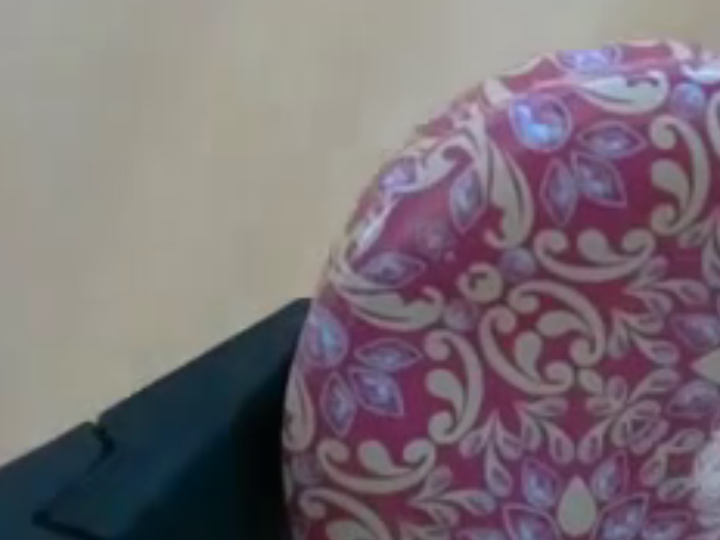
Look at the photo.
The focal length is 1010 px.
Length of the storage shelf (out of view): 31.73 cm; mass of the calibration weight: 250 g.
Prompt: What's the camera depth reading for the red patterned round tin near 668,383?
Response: Approximately 0.076 meters

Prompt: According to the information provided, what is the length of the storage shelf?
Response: 31.73 cm

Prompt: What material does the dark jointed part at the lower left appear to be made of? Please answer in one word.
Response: Plastic

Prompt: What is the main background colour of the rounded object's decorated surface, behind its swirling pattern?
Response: Deep pinkish red

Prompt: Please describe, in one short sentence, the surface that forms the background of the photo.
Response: The background is a plain, pale beige surface that appears blurred.

